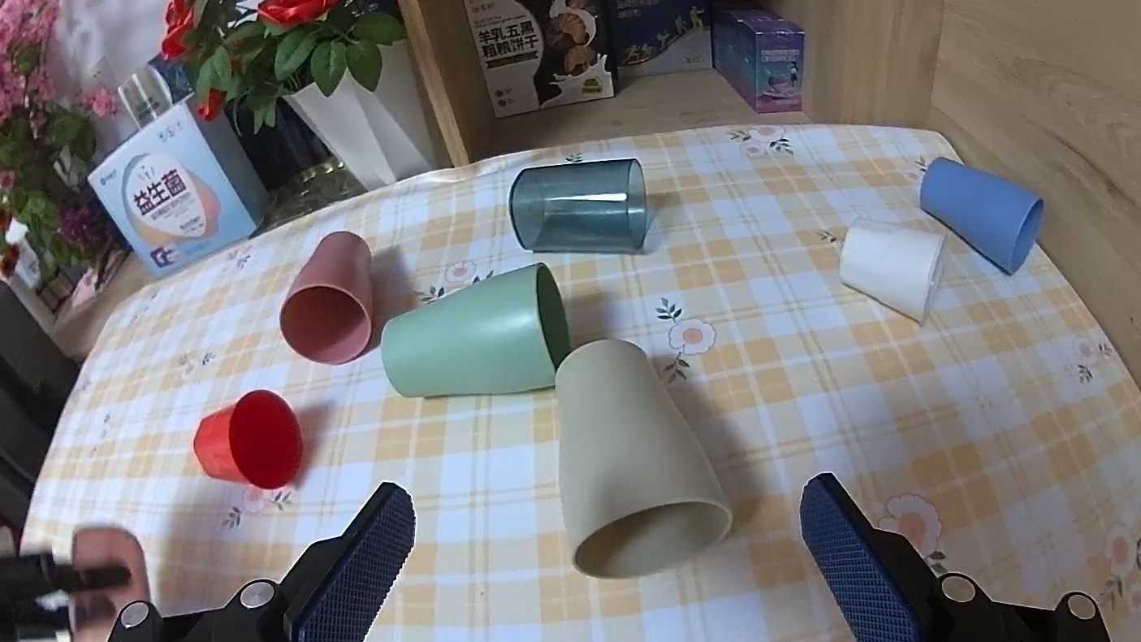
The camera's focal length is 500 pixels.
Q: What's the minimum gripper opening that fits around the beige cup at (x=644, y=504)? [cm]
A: 6.2cm
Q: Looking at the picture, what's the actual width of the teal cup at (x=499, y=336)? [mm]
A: 62mm
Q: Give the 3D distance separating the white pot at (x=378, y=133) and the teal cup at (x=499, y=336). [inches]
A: 13.4in
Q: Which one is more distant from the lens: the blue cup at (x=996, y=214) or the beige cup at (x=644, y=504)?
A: The blue cup
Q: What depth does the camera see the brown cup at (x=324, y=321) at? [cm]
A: 35.7cm
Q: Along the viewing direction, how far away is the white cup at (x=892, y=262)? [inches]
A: 11.0in
